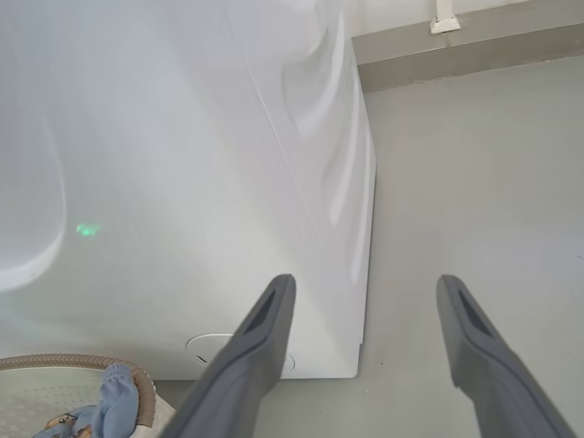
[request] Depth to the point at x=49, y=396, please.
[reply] ~40.3 cm
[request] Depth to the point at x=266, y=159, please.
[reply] ~20.2 cm
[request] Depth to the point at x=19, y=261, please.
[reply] ~31.0 cm
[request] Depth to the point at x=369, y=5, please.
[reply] ~81.5 cm
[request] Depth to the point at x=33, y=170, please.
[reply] ~23.6 cm
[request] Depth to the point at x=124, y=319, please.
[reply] ~31.9 cm
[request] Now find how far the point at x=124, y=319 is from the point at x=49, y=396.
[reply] ~17.7 cm
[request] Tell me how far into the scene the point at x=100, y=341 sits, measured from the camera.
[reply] ~36.6 cm
